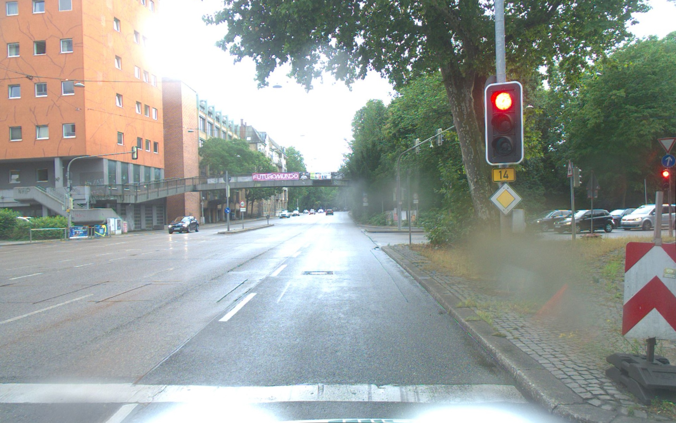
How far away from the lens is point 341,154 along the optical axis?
73.8 m

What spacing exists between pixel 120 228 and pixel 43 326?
49856mm

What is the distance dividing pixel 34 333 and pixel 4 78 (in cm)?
5873

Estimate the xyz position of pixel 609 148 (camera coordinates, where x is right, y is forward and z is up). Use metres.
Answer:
(25.82, 55.19, 5.49)

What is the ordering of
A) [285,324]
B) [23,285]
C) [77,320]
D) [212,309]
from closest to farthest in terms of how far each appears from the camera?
[285,324] → [77,320] → [212,309] → [23,285]

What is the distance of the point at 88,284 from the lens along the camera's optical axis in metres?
12.6

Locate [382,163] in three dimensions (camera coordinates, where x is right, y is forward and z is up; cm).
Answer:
(482, 6960, 526)

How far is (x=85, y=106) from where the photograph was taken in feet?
181

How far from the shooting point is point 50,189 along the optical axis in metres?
59.1

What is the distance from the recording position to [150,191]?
60.6 metres

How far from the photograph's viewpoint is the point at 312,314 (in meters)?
8.57

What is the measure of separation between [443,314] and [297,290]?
349cm

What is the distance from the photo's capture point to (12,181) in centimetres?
5981

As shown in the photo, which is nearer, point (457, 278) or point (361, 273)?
point (457, 278)

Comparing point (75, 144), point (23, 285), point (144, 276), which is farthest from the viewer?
point (75, 144)

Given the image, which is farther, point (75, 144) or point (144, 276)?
point (75, 144)

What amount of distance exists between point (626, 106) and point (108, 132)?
52.0m

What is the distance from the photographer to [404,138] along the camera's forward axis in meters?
68.1

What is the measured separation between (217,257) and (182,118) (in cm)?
6154

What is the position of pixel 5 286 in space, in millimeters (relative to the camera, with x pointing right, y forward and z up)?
(-7704, 12934, -1692)

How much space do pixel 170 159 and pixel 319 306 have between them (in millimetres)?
72603

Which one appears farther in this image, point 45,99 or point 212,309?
point 45,99

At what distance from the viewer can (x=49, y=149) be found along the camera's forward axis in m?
55.6
